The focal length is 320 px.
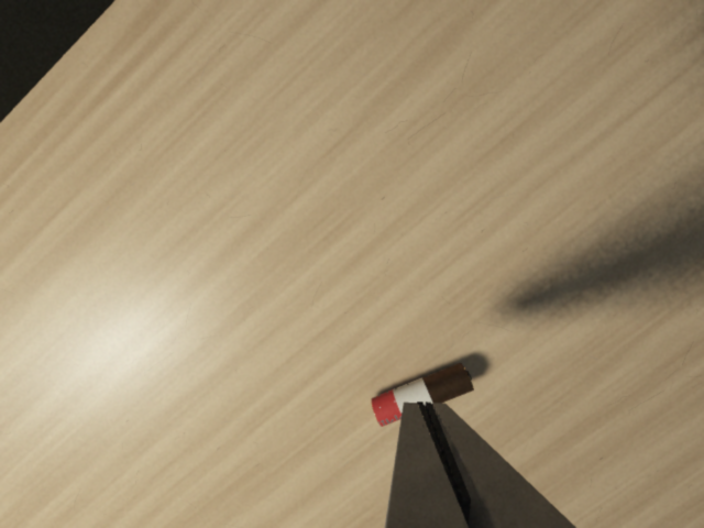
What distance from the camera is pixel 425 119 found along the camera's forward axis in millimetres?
153

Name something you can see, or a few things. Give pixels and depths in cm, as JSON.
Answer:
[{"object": "battery", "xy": [422, 391], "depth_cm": 15.8}]

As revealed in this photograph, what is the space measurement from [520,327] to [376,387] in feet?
0.266

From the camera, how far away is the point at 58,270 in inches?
6.53

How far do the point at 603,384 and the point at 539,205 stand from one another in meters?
0.101

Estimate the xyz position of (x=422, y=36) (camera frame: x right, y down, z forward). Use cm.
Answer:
(3.3, -10.5, 14.8)

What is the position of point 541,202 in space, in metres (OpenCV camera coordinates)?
(0.093, -0.030, 0.157)

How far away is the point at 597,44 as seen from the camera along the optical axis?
147 mm

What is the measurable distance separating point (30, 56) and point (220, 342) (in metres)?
0.506

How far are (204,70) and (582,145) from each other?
0.183m

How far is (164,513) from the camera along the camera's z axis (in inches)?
7.23

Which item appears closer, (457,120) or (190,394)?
(457,120)

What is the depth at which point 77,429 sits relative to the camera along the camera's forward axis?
17.8 centimetres

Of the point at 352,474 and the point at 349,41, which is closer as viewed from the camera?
the point at 349,41

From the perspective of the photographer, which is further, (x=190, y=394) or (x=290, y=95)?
(x=190, y=394)

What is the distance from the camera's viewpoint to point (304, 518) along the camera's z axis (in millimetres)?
182

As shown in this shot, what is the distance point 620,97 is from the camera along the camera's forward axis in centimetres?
15.0

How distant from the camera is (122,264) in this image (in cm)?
16.5
